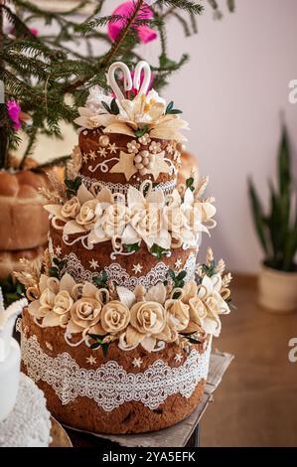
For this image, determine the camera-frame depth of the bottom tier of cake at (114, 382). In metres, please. The bottom tier of cake at (114, 382) sits about 1.38m away.
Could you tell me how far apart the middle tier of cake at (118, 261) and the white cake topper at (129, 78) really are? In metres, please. That's roughly 0.29m.
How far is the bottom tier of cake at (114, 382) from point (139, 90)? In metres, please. Just about 0.47m.
